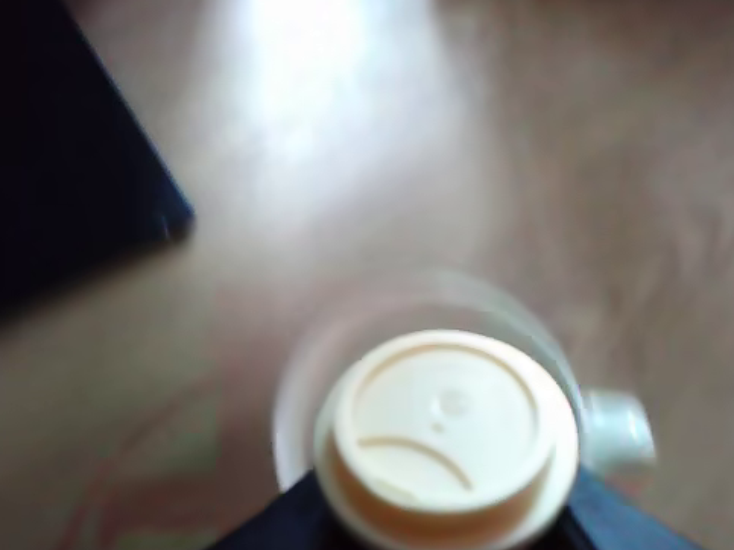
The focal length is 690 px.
The distance from the camera to the cream capsule near (446,439) is 8.4 cm.
Between the surface at (101,348) and the surface at (309,129), the nearer to the camera turns out to be the surface at (101,348).
The range from the camera to the surface at (535,110) is 35.1 cm.
The range from the camera to the surface at (695,214) is 32.1 cm.
The distance from the camera to the surface at (702,216) is 32.1 cm.
